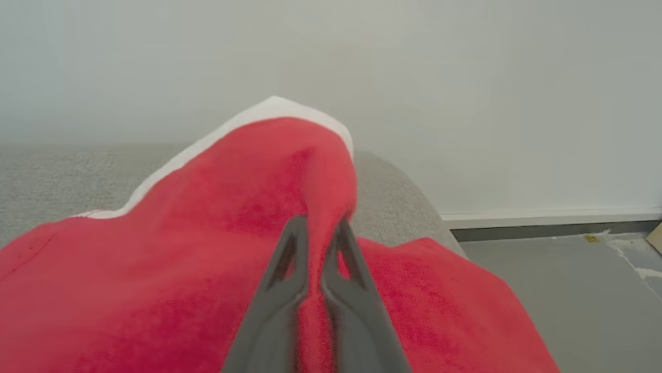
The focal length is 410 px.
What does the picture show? A gripper's dark jaws are pinching a red cloth with a white edge over a grey surface, with a pale wall behind.
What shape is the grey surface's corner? It is rounded.
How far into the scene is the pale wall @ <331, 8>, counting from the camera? about 17.3 inches
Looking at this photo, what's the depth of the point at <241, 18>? about 16.7 inches
